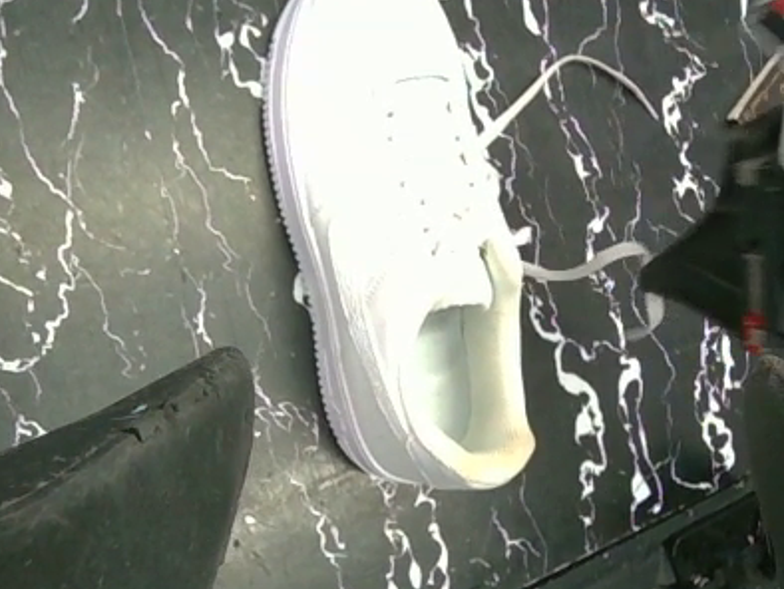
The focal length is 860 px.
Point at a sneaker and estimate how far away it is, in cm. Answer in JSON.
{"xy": [387, 186], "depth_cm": 40.8}
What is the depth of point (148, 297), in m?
0.420
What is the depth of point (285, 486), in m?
0.446
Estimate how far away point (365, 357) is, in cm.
40.4
